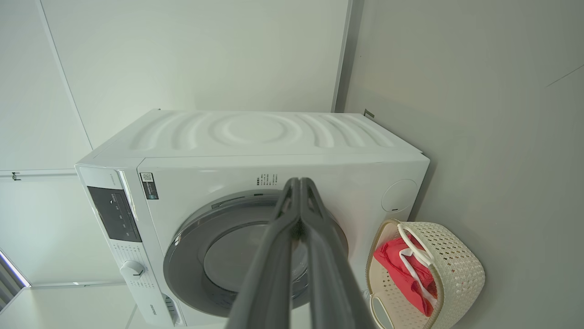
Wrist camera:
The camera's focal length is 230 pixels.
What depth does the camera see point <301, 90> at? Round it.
1.02 m.
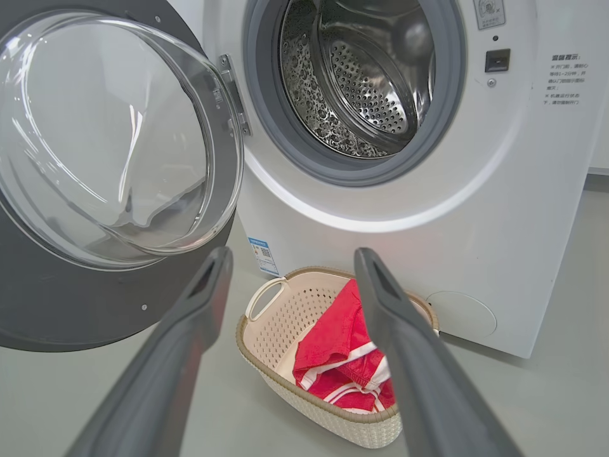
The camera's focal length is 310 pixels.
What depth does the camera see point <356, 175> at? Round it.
0.51 m.
